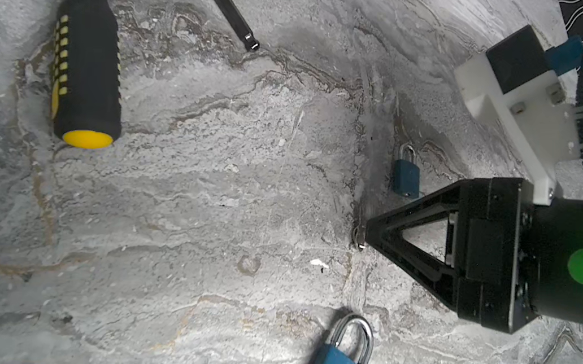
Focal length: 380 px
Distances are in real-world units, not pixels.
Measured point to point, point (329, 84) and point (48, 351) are 22.5 cm apart.
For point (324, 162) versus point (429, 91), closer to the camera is point (324, 162).
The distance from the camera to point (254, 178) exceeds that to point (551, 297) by 6.4 cm.
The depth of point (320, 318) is 23.9 cm.
